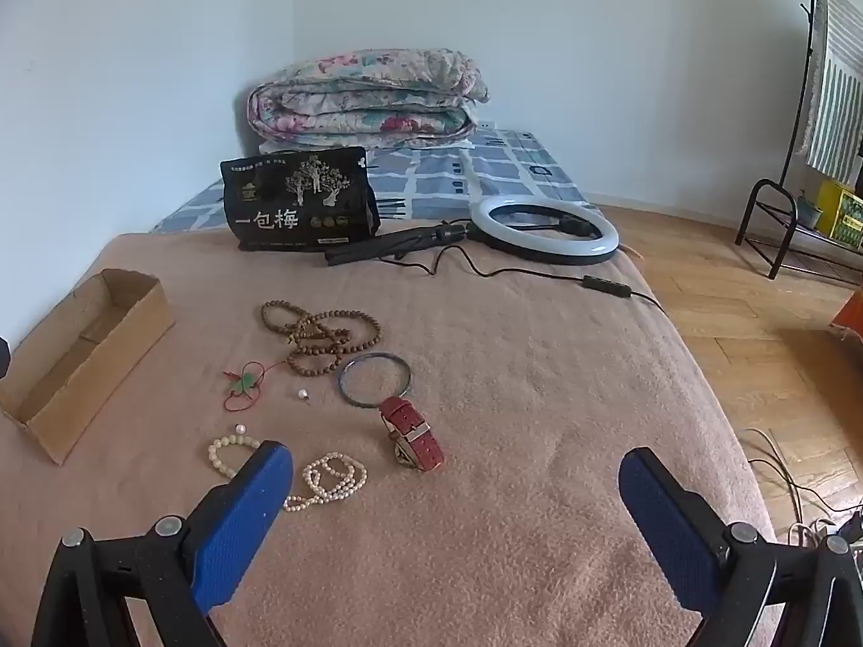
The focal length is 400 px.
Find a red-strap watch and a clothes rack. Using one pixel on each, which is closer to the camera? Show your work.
Red-strap watch: at (418, 449), depth ≈ 26.2 cm
Clothes rack: at (778, 186), depth ≈ 117.7 cm
Comparison: 26.2 < 117.7
Closer to the camera: red-strap watch
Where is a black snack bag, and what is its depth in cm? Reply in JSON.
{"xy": [297, 201], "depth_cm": 51.8}
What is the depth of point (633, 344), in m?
0.42
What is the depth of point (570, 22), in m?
1.20
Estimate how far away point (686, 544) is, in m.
0.07
